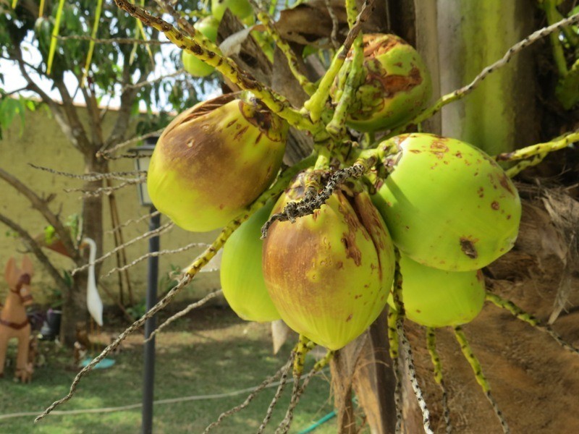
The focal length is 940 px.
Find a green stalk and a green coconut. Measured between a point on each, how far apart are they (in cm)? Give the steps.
Green stalk: at (348, 90), depth ≈ 124.7 cm
Green coconut: at (329, 266), depth ≈ 111.9 cm
Difference across the image ≈ 23.0 cm
Depth difference = 124.7 - 111.9 = 12.8 cm
Distance = √(difference across the image² + depth difference²) = √(23.0² + 12.8²) = 26.3 cm
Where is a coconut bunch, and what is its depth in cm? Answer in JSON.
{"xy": [350, 215], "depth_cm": 114.4}
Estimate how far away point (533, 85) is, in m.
1.443
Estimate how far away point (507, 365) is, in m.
1.451
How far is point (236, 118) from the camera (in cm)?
127.7
